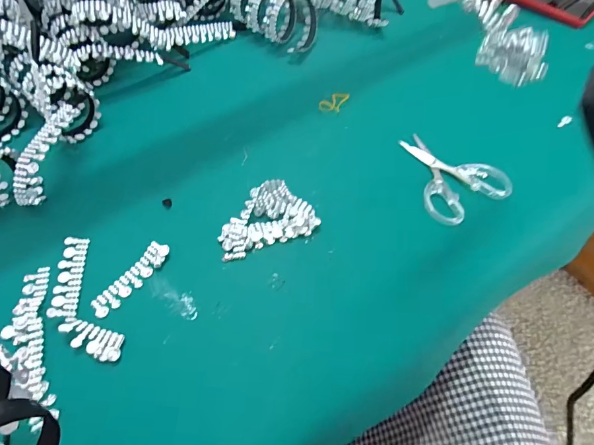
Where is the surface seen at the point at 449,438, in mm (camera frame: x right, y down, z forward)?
(146, 210, 373)

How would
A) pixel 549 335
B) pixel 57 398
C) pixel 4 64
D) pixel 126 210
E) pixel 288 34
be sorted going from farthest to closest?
pixel 549 335
pixel 288 34
pixel 4 64
pixel 126 210
pixel 57 398

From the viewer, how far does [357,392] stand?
1.075 feet

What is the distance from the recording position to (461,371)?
1.249ft

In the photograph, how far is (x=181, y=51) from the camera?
0.470 metres

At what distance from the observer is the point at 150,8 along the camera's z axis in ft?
1.470

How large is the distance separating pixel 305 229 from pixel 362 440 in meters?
0.253

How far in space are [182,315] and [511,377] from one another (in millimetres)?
330

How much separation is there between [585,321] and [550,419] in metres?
0.311

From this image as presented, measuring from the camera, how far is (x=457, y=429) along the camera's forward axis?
370mm

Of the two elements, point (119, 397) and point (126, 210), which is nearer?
point (119, 397)

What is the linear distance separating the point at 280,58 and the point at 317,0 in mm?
99

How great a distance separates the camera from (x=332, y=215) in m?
0.370

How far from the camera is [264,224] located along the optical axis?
0.353 meters

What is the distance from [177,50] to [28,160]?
0.788 feet

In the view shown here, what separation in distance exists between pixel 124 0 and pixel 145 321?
372 millimetres

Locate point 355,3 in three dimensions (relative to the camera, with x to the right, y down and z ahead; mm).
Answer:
(78, -301, 518)

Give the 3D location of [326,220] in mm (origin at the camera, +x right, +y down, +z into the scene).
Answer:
(28, -2, 367)

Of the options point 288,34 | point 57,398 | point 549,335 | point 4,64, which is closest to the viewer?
point 57,398

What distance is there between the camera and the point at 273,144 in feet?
1.370

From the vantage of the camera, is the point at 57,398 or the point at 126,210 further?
the point at 126,210

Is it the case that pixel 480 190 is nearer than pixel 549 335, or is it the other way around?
pixel 480 190

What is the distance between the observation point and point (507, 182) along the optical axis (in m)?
0.391
